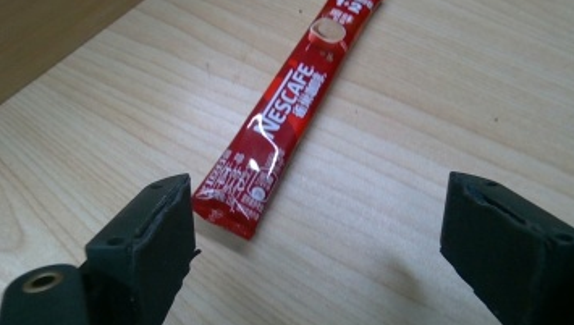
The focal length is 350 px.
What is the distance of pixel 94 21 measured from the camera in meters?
0.174

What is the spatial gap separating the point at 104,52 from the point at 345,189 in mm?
134

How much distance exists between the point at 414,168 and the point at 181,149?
92mm

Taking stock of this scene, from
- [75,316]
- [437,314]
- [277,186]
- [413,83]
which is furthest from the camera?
[413,83]

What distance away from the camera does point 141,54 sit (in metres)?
0.171

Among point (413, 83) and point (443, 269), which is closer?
point (443, 269)

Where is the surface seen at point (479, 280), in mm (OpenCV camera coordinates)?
(43, 27, 78)

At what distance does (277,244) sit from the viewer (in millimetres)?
121

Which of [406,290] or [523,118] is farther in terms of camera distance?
[523,118]

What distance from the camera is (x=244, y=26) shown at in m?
0.181

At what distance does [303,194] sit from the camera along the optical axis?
13.1 cm

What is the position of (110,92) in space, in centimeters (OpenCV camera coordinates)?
(-7.9, -3.1, 15.8)

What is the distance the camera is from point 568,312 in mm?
63

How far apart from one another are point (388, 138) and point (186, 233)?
9.2 centimetres

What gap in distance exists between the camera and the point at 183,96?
15.7 cm

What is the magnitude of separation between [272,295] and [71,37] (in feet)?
0.500

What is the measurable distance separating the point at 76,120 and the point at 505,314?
6.44 inches

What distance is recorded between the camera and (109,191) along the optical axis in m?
0.132

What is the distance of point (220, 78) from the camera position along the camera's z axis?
16.2 cm

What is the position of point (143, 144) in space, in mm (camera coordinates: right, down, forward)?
(-59, -7, 143)

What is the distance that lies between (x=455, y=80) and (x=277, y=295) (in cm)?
12.2

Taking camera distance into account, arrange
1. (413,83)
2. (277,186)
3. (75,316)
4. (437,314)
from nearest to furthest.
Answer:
(75,316) < (437,314) < (277,186) < (413,83)
